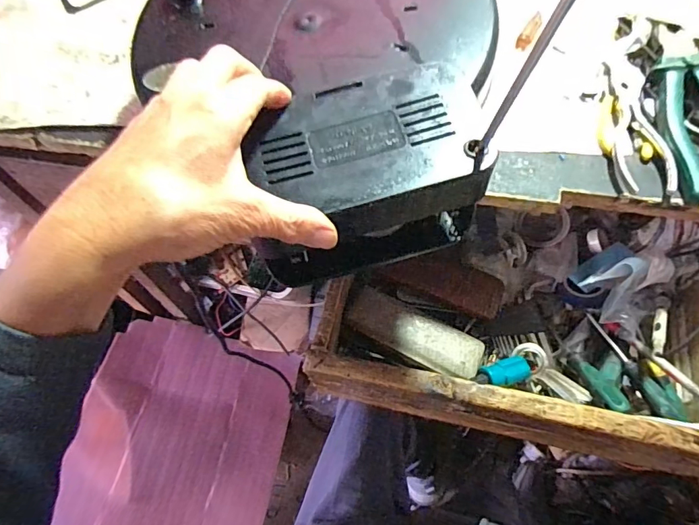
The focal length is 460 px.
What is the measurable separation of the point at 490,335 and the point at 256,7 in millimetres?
406

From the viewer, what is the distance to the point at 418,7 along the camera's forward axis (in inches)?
14.03

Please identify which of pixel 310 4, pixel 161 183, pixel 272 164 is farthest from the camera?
pixel 310 4

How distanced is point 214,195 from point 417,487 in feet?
2.874

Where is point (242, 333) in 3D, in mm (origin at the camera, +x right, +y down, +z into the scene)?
(-232, 153, 980)

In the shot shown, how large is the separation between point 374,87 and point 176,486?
0.896 m

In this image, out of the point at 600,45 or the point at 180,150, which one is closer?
the point at 180,150

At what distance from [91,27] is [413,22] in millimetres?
405

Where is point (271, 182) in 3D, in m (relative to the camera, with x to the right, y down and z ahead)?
(-0.049, -0.050, 0.283)

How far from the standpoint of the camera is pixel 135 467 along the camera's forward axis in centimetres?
87.5

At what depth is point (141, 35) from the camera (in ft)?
1.168

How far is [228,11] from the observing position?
0.372m

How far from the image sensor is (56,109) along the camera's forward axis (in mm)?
480

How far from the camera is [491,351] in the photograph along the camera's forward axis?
52.3 centimetres

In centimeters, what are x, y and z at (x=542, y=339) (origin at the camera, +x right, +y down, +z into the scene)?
(21.7, 8.7, 51.8)

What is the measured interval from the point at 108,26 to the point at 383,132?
16.95 inches

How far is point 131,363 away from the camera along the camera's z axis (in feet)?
3.223

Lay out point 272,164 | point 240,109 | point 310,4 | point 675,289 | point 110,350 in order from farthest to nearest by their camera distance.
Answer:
point 110,350 > point 675,289 > point 310,4 > point 272,164 > point 240,109

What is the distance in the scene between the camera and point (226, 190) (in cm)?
22.8

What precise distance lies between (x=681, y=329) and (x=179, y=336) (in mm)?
944

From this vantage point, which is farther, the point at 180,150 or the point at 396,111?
the point at 396,111

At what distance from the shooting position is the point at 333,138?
29.5cm

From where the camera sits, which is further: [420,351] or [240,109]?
[420,351]
